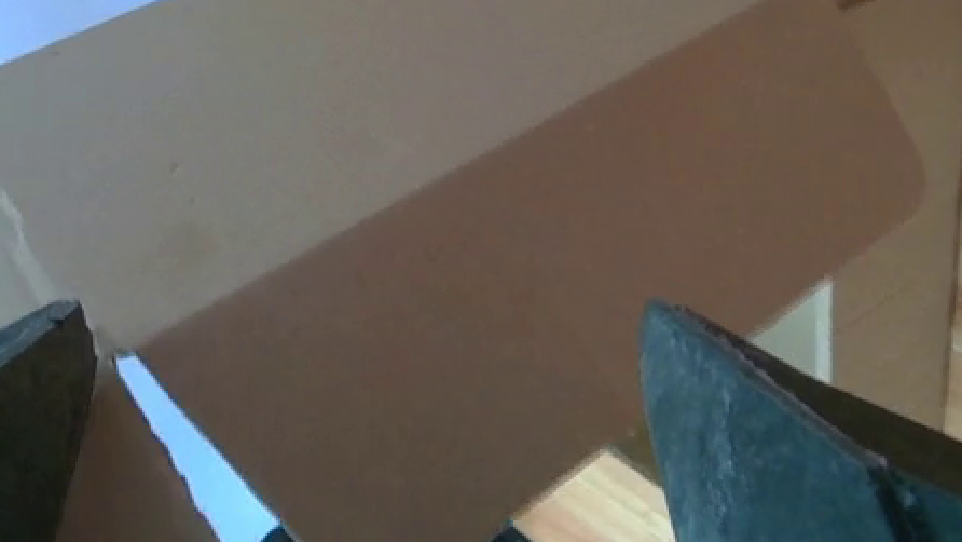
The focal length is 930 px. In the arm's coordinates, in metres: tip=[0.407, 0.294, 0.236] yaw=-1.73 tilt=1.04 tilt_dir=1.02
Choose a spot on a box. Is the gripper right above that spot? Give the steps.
Box: pixel (365, 173)
Going straight down, the gripper lands at: (329, 307)
Error right in the picture: about -0.021 m (measured in the arm's xy plane; from this camera angle, the point appears right of the landing spot)
Error up in the picture: about 0.007 m
Picture right, in the arm's axes = (cos(yaw), sin(yaw)) = (cos(-1.73), sin(-1.73)) = (-0.159, -0.987)
Picture up, in the arm's axes = (-sin(yaw), cos(yaw)) = (0.987, -0.159)
Move = error right * picture right + error up * picture up = -0.021 * (-0.159, -0.987) + 0.007 * (0.987, -0.159) = (0.010, 0.020) m
Goal = tip + move = (0.407, 0.294) + (0.010, 0.020) = (0.417, 0.314) m
Distance to move = sqrt(0.010^2 + 0.020^2) = 0.022 m
Lined up (within 0.02 m)? 0.022 >= 0.02, so no
